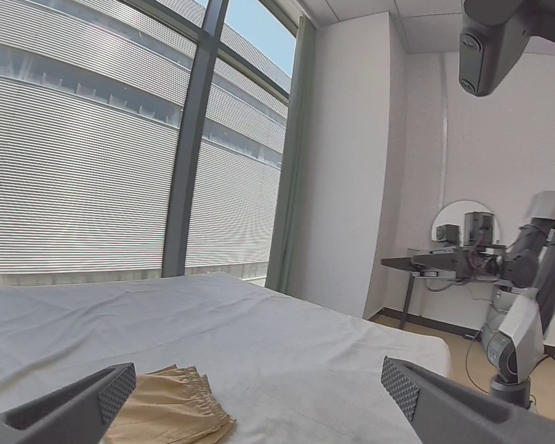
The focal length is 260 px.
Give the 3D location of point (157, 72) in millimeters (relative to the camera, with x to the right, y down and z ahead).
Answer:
(-720, -934, 1390)

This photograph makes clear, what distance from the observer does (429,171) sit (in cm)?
252.4

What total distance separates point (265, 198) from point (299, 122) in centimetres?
78.5

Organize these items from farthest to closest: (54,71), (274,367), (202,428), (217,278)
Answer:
(217,278), (54,71), (274,367), (202,428)

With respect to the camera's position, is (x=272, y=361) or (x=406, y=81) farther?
(x=406, y=81)

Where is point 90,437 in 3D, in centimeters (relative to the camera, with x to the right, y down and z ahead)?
(-5.3, 6.3, 5.0)

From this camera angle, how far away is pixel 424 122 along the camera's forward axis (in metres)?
2.571

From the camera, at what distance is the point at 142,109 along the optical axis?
1350 mm

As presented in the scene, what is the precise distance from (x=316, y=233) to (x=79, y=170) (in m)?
1.841

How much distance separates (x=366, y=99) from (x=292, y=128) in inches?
28.18

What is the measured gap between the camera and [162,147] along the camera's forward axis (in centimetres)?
151.4

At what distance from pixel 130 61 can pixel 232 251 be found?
1.472 metres

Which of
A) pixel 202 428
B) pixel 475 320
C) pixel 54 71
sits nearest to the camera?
pixel 202 428

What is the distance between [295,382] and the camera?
2.065ft

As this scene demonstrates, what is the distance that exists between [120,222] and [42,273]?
0.506 m

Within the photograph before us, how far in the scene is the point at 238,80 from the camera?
193.3 cm

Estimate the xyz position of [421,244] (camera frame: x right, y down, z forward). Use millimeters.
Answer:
(1462, 218, 2491)

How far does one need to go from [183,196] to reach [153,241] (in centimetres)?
34.3

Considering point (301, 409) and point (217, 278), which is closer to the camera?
point (301, 409)

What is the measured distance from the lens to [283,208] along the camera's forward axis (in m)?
2.283

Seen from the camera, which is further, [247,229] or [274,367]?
[247,229]

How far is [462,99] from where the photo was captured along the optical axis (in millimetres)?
2372

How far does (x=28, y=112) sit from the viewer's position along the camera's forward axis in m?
0.830
